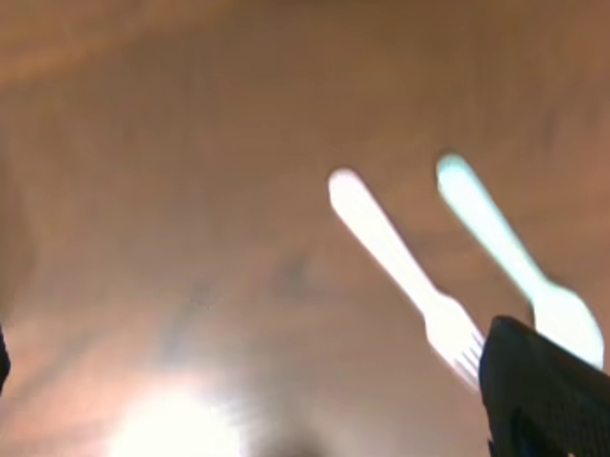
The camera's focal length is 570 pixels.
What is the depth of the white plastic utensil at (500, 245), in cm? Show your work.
Physical size ≈ 16.9 cm
Edge pixels: (437, 169), (602, 366)
Size in the image = √((602 − 437)² + (366 − 169)²) = 257 px
Distance from the camera = focal length × physical size ÷ size in the image = 570 × 16.9 ÷ 257 = 37.5 cm
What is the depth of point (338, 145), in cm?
39.6
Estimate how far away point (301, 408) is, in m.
0.382
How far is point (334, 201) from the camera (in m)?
0.390
